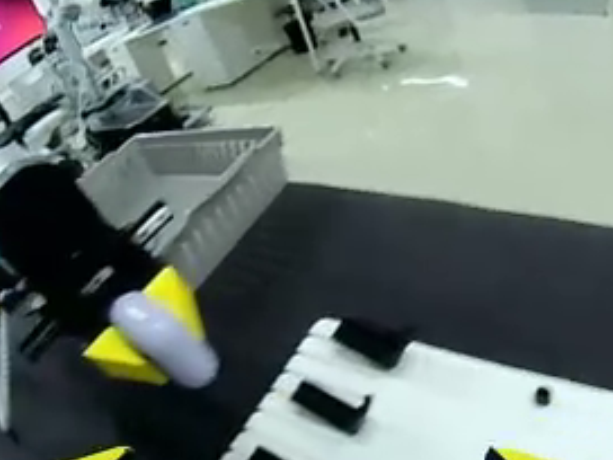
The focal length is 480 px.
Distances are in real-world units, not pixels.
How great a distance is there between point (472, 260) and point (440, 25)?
3727 mm

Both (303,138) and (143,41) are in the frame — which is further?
(143,41)

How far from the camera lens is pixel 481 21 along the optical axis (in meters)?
3.413

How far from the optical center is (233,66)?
13.235 ft

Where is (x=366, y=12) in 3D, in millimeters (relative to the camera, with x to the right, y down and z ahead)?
(383, -1483, 2977)

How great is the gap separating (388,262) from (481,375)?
0.157 metres

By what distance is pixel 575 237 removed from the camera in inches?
15.17

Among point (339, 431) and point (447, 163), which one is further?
point (447, 163)

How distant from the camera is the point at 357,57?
3.301m

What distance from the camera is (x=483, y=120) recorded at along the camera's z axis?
7.097 feet

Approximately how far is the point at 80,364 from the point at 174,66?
4.773 metres

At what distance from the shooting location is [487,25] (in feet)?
10.825

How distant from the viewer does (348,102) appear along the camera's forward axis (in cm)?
282.3

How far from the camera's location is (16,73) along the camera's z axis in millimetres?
4331

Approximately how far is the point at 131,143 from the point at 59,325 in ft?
1.869

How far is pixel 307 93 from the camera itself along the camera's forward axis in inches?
124.63

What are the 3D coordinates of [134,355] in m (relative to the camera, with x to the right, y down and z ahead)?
(-0.084, 0.059, 0.215)

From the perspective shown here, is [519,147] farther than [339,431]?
Yes

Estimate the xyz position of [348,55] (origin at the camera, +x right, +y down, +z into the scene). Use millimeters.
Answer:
(291, -1285, 3323)

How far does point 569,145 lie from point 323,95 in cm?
166.5

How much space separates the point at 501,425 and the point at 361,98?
106.63 inches

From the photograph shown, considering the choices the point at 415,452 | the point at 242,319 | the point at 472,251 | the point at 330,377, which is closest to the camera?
the point at 415,452

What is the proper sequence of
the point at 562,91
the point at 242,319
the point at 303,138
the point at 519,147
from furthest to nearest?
1. the point at 303,138
2. the point at 562,91
3. the point at 519,147
4. the point at 242,319
